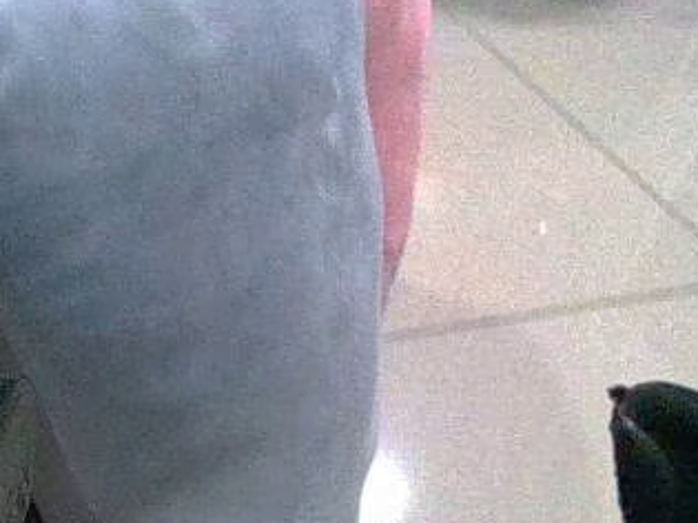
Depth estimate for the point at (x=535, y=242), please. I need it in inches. Its depth is about 36.6 in.
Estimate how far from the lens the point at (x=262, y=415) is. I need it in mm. 361 mm, roughly.
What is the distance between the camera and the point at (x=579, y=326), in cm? That's 84.1 cm.
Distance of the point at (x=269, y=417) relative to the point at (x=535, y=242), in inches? My estimate is 24.0 in.
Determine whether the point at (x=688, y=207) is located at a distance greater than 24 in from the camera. yep
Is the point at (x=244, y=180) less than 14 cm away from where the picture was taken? nope
